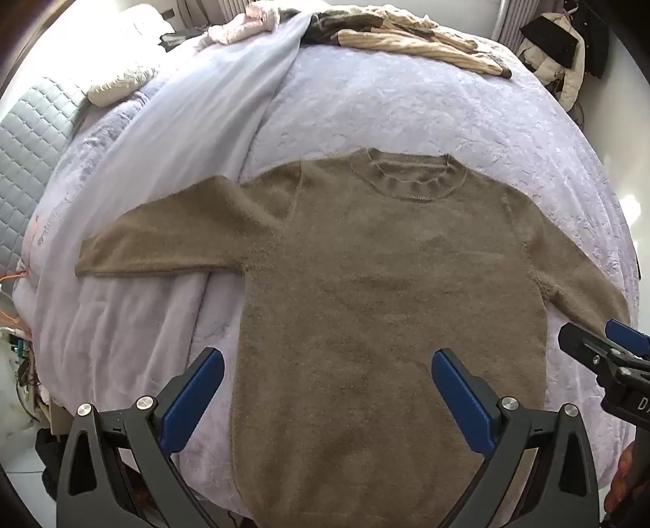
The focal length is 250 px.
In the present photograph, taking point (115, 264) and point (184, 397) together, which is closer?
point (184, 397)

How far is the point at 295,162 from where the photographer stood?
0.35 meters

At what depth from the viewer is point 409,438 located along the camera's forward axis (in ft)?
0.74

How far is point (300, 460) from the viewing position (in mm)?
223

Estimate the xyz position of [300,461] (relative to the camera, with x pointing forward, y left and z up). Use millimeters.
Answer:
(223, 26, -200)

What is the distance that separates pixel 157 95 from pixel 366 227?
0.74 meters

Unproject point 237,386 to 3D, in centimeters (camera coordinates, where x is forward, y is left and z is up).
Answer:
(25.4, 9.9, -12.1)

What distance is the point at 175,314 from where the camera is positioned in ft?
0.94

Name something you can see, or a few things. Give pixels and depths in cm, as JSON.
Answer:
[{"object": "lavender bed", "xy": [406, 106], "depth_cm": 37.7}]

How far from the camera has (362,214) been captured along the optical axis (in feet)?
1.04

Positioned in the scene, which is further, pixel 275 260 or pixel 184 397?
pixel 275 260

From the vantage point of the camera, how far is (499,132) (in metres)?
0.35

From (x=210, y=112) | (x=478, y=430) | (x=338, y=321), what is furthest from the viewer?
(x=210, y=112)

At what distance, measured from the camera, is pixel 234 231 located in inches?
12.68

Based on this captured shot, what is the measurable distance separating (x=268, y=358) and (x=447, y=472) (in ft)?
0.84

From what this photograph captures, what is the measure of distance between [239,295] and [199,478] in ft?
0.85

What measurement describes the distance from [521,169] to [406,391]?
44.0cm

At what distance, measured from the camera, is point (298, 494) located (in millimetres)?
204
